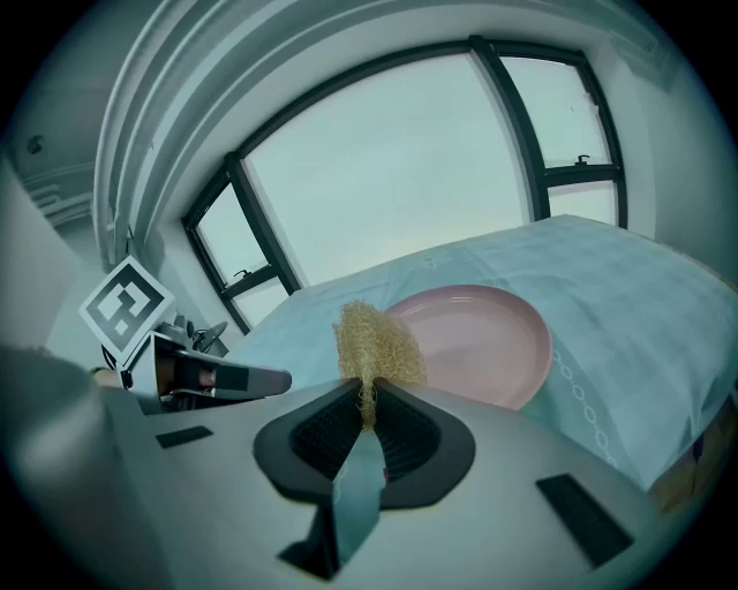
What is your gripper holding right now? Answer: I'm holding a rough, fibrous yellowish clump that looks like a scrubber.
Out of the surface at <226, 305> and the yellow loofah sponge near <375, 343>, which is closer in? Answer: The yellow loofah sponge near <375, 343>
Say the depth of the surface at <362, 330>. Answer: About 0.115 m
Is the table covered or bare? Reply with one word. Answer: Covered
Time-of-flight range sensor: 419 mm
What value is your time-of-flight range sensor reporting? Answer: My time-of-flight range sensor reads 419 mm.
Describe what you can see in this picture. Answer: A gripper holds a yellowish fibrous clump beside a pink plate on a table with a light blue cloth, with dark-framed windows behind and another gripper bearing a black-and-white marker on the left.
